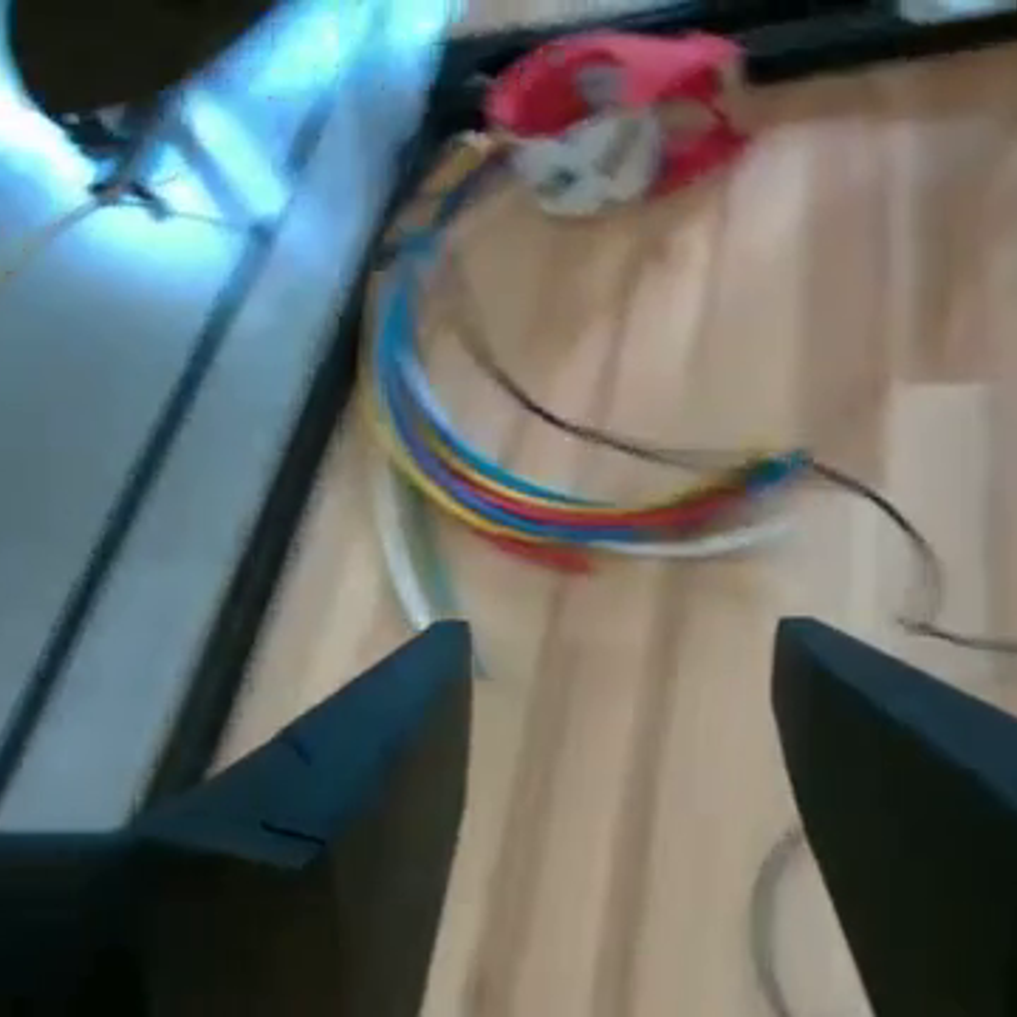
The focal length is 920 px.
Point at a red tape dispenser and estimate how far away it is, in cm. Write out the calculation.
Pixel: (591, 97)
Edge pixels: (511, 146), (735, 78)
Span in the image = √((735 - 511)² + (146 - 78)²) = 234 px
Actual span ≈ 12.0 cm
Depth = focal length × actual span / span in the image = 920 × 12.0 / 234 = 47.2 cm
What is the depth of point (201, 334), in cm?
202.0
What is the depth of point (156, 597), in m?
1.63
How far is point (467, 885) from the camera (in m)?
0.34
